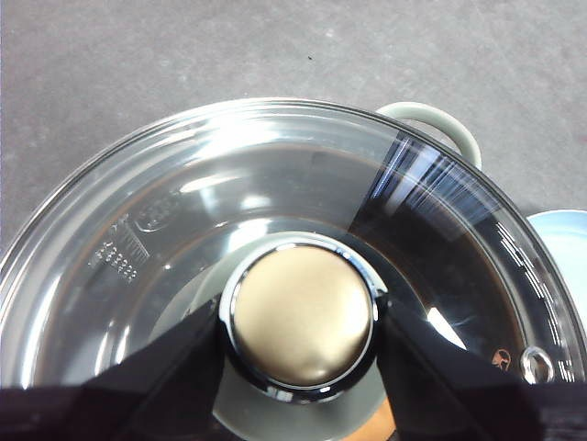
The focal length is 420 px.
### What is the Euclidean distance between the spot at <394, 241> and the spot at <323, 407> in millimetres? Roughly is fine.
139 millimeters.

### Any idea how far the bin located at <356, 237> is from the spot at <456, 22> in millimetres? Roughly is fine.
I can't find the bin in this picture.

